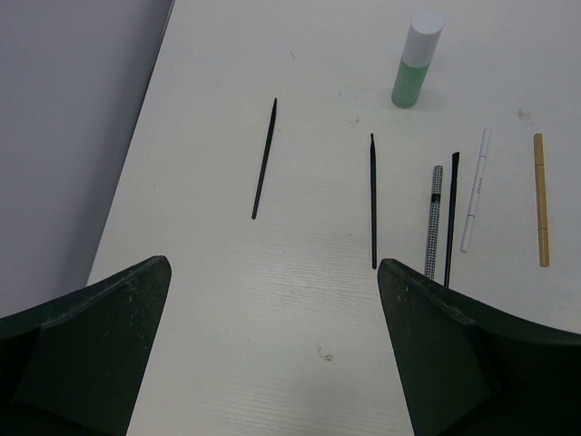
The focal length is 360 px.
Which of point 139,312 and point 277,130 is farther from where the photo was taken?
point 277,130

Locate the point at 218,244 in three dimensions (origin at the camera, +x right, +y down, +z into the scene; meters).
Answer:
(-0.078, 0.024, 0.405)

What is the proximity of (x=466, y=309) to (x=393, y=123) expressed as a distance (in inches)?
14.68

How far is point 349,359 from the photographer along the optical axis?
354 millimetres

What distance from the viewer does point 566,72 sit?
0.416 meters

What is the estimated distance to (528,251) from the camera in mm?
363

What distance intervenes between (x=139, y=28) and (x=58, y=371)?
545 millimetres

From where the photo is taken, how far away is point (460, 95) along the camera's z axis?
1.390ft

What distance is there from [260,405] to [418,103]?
15.12 inches

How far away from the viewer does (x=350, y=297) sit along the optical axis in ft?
1.216

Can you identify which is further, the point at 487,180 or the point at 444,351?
the point at 487,180

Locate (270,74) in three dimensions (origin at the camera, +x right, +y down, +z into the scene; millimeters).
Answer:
(-22, -195, 465)

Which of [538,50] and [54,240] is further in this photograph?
[538,50]

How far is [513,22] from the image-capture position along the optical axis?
44.5cm

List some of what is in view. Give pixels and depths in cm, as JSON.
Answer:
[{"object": "grey wall", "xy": [73, 118], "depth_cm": 40.3}]

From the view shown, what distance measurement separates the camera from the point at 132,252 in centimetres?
41.4

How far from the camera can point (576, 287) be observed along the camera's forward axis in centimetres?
34.7

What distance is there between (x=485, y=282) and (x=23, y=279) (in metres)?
0.474
